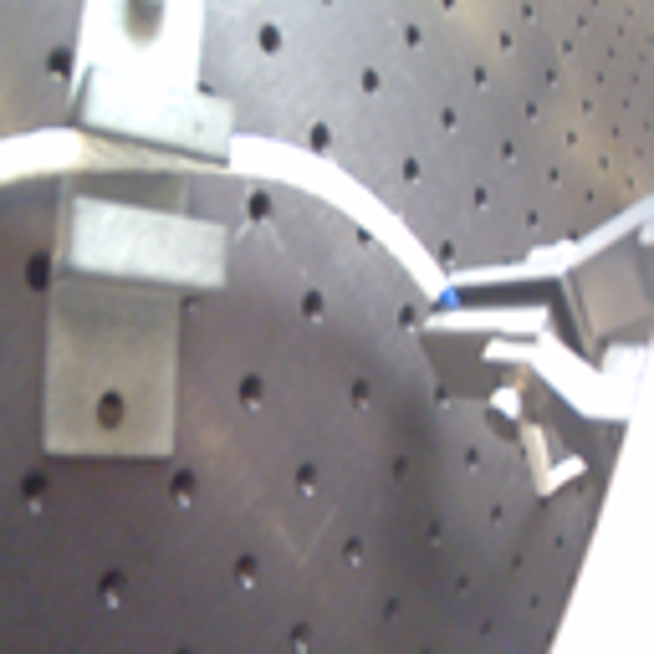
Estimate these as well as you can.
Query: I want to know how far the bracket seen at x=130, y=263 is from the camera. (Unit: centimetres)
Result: 8.6 centimetres
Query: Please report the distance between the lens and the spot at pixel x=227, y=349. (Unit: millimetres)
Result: 127 millimetres
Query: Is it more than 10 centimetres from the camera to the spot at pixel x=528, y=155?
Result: Yes
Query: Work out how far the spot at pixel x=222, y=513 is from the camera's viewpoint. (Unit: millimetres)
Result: 126 millimetres
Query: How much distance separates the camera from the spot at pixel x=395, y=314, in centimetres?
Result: 15.9 centimetres
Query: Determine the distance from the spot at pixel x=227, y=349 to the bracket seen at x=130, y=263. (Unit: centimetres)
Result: 4.4 centimetres
